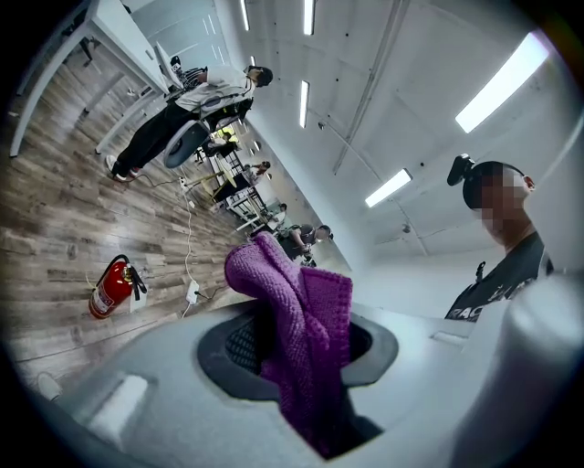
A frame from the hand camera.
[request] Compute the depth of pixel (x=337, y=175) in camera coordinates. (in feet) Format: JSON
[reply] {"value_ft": 12.6}
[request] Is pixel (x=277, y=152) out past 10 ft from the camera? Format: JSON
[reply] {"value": true}
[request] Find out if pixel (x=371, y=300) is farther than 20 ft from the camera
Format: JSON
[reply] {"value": false}
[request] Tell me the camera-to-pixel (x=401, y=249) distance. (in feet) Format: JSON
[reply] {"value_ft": 8.6}
